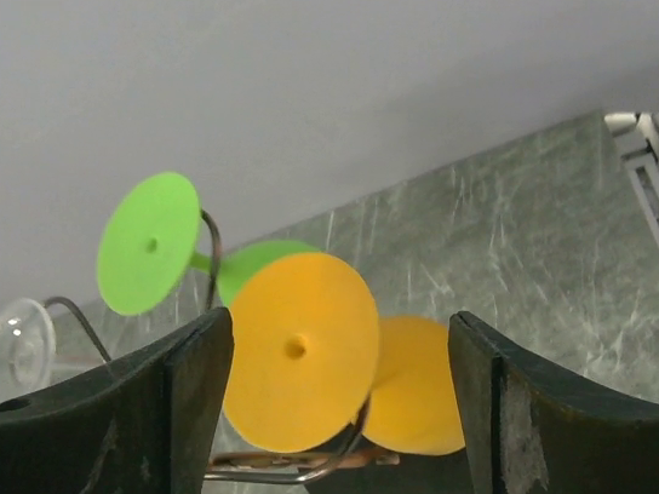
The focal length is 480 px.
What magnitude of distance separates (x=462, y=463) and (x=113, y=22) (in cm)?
45.7

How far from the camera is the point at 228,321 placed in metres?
0.148

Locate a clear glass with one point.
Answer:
[12, 354]

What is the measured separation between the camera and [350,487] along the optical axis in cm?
48.0

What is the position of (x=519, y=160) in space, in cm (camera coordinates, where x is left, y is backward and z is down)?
(-20.8, -51.1, -9.5)

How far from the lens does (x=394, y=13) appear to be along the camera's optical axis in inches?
13.87

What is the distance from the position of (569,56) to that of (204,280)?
0.530 m

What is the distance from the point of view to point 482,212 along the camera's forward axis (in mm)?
513

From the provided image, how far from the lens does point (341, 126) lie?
0.473m

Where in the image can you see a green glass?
[150,243]

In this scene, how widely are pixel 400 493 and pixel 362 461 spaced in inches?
3.76

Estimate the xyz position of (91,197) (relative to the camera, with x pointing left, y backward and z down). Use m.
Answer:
(0.257, -0.531, -0.053)

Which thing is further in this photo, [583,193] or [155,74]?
[583,193]

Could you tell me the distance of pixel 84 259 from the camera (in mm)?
666

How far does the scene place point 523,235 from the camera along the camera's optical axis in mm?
483

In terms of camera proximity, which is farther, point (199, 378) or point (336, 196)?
point (336, 196)

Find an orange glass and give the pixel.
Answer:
(296, 360)

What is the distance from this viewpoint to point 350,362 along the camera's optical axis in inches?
6.46

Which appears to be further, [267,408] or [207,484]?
[207,484]

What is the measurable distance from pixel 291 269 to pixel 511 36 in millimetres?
307
